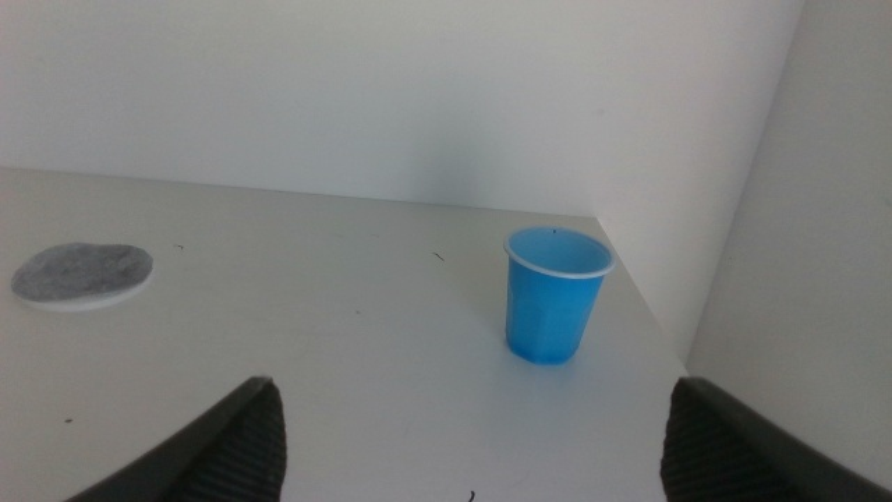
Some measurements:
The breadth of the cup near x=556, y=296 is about 5.6 centimeters.
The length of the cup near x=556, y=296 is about 9.2 centimeters.
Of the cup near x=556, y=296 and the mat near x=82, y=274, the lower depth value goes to the cup.
